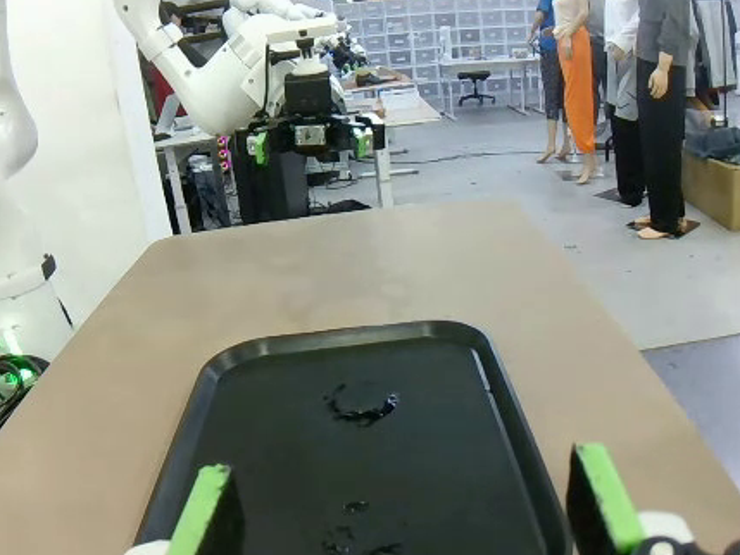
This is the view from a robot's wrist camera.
Relative to the camera, the spot at pixel (564, 12) sits at a depth of 3.91 m.
The depth at the spot at pixel (411, 173) is 4.79 m.
From where the picture was taken, the spot at pixel (576, 57) is about 3.98 m away.
The spot at pixel (69, 405) is farther from the camera than the spot at pixel (692, 517) by 0.21 m.
The actual distance between the spot at pixel (564, 12) and the spot at pixel (692, 517) is close to 4.25 m.
distance from the spot at pixel (504, 112) to the spot at pixel (321, 548) is roughly 6.77 m
Straight-line distance, the spot at pixel (411, 173) to the spot at pixel (576, 57): 1.54 m.
